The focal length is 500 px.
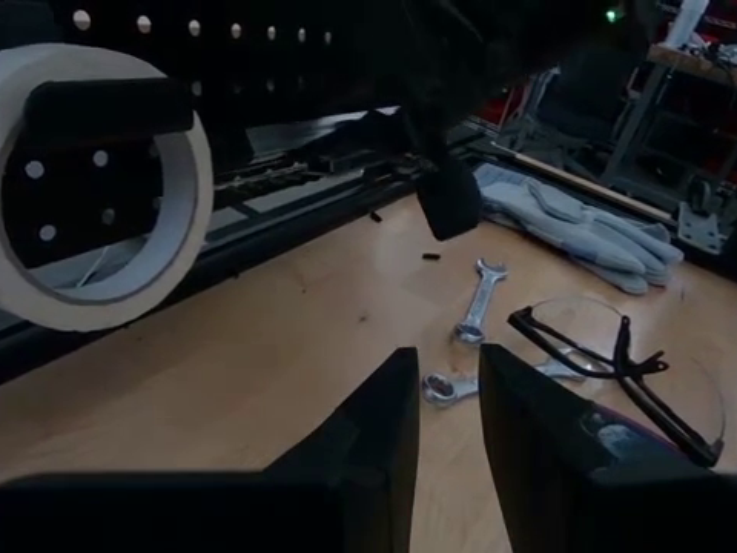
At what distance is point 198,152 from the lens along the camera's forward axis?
0.214 meters

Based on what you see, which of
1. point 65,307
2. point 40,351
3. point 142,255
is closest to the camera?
point 65,307

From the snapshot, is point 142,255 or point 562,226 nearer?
point 142,255

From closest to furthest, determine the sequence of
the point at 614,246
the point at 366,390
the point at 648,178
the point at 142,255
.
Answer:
1. the point at 366,390
2. the point at 142,255
3. the point at 614,246
4. the point at 648,178

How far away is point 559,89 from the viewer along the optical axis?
10.995 feet

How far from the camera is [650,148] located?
9.244ft

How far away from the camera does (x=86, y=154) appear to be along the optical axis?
0.256 metres

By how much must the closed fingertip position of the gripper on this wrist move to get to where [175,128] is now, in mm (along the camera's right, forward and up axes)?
(-89, 81, 75)

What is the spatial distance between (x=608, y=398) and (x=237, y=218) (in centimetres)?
29.3

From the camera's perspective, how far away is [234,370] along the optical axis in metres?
0.278

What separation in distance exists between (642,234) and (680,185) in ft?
8.937

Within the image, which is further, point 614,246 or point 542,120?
point 542,120

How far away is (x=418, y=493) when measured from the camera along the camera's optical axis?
0.235 meters

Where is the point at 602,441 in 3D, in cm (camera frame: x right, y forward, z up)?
(3.0, 6.2, -2.1)

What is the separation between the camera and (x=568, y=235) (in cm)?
50.3

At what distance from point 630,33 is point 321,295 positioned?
0.244m

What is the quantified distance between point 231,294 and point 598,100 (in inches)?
137.43

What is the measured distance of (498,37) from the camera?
24.6cm

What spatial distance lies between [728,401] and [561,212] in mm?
251

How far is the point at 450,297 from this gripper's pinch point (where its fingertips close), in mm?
288

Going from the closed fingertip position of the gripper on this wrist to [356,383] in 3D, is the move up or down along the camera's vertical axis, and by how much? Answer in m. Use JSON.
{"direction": "down", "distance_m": 0.042}

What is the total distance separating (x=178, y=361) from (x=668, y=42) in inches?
105.65

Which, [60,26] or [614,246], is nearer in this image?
[60,26]

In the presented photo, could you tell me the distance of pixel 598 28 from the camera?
241 mm

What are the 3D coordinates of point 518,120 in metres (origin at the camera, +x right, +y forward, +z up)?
(1.085, 3.540, 1.128)

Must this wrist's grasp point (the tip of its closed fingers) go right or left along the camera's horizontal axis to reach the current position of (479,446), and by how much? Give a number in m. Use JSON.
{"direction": "right", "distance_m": 0.044}

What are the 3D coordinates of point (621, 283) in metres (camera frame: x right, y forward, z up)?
(0.248, 0.471, -0.007)
